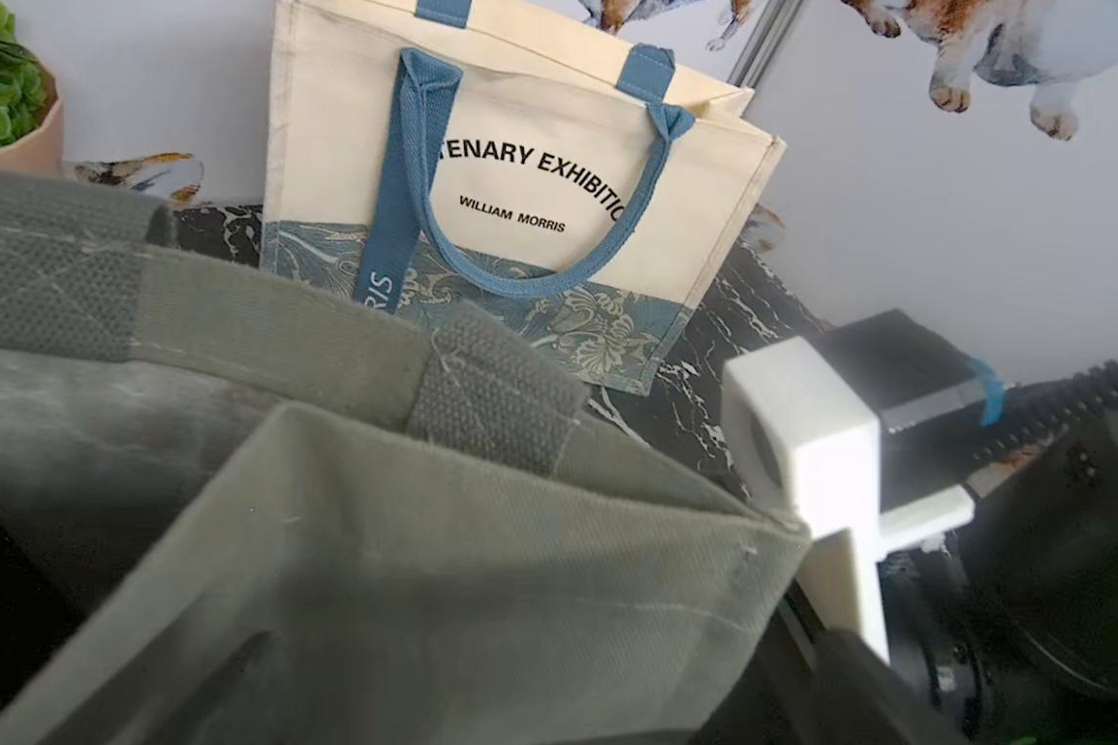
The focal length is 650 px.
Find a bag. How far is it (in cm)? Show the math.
Location: (470, 120)
Edges: (272, 89), (728, 250)
Size in pixels = sqrt((728 - 272)**2 + (250 - 89)**2) = 484 px
Physical size ~ 33.5 cm
Distance = focal length * physical size / size in pixels = 650 * 33.5 / 484 = 45.0 cm
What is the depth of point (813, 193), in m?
0.83
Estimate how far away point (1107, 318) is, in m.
0.61
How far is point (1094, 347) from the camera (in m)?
0.62
